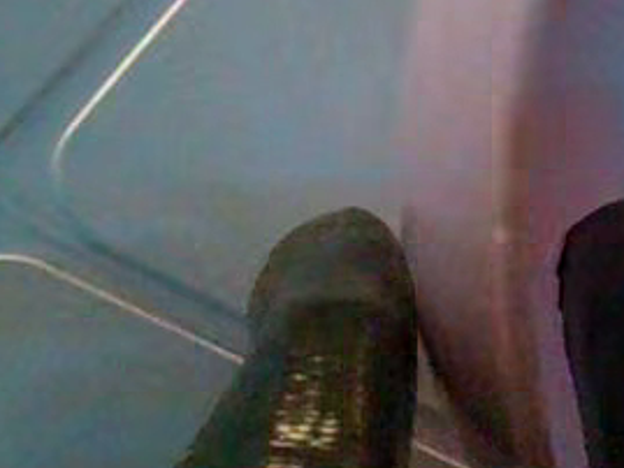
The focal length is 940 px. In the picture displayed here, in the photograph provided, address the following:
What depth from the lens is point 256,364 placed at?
0.234 feet

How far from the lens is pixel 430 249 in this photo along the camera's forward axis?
0.265ft

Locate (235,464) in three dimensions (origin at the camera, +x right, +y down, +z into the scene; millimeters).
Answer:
(-5, 15, 64)

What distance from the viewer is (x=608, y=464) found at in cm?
7.1

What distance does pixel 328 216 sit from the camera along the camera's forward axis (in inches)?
3.44

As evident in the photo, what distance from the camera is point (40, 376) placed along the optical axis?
4.19 inches

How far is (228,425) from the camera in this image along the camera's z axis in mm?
67

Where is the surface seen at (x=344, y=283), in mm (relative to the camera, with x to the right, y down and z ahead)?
(3, 4, 74)

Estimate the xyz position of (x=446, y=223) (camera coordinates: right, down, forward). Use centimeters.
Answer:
(1.1, -0.1, 7.9)

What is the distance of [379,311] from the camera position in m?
0.072

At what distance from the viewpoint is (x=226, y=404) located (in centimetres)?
7.0

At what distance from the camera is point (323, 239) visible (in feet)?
0.263
